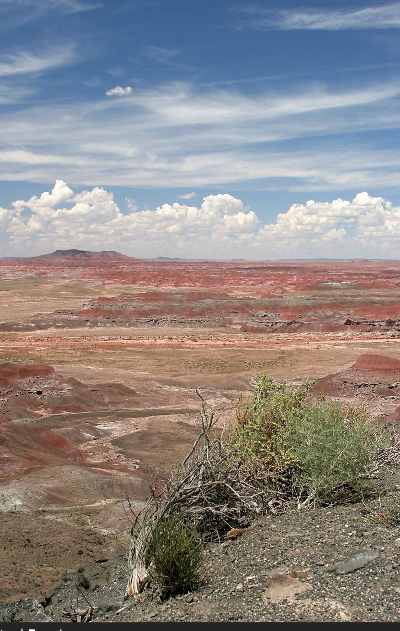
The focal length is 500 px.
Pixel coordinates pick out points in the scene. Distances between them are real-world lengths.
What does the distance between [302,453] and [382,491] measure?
1652 millimetres

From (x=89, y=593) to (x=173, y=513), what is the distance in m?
2.45

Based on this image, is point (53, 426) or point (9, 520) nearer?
point (9, 520)

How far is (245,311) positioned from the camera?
79.5m

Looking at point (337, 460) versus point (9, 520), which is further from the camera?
point (9, 520)

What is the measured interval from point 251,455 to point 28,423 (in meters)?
15.1

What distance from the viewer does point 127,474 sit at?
19.2 metres

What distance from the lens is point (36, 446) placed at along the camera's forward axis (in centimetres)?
2069

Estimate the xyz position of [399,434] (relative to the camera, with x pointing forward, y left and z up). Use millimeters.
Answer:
(11950, -4736, -2835)

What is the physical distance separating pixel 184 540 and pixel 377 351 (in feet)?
159

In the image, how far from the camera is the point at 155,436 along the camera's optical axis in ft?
80.0

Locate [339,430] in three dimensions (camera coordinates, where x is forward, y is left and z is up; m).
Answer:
(9.15, -2.53, -2.10)

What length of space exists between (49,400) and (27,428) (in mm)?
8613

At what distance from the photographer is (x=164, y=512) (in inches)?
318

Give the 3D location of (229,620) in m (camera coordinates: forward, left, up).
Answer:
(6.23, -0.37, -3.81)

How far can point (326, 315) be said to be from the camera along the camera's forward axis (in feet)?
244

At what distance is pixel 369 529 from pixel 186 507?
9.99ft

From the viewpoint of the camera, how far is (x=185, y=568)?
7210 millimetres

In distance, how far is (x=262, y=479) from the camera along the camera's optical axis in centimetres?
970

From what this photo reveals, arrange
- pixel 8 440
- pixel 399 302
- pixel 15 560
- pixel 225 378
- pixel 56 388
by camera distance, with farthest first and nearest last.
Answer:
1. pixel 399 302
2. pixel 225 378
3. pixel 56 388
4. pixel 8 440
5. pixel 15 560

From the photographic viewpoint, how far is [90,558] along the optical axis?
11.5 meters
